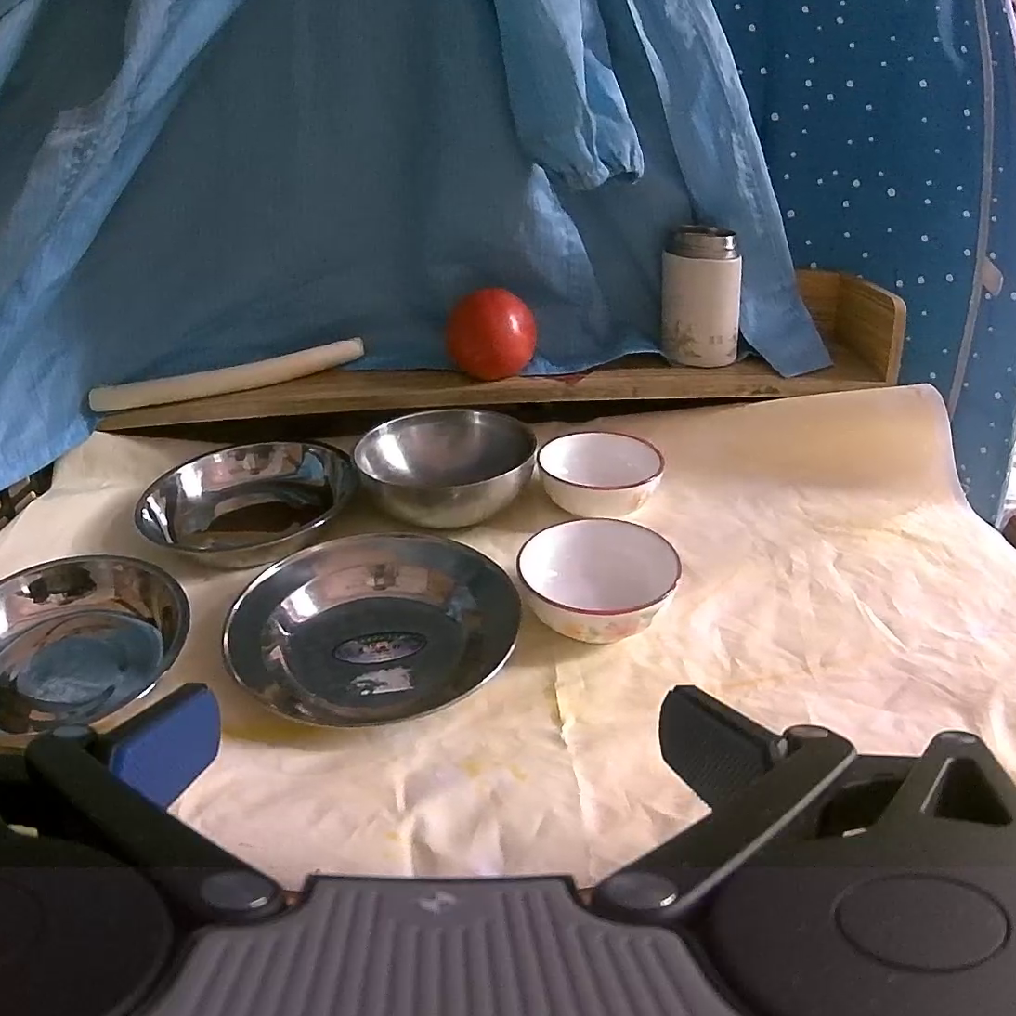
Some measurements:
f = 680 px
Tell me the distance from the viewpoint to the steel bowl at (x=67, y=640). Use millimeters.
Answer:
335mm
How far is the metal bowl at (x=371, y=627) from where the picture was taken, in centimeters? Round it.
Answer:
32cm
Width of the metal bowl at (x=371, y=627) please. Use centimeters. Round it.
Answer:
13cm
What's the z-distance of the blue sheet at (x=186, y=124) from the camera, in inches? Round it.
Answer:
17in
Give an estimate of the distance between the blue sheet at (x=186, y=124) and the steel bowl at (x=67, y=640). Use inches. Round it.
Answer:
15in
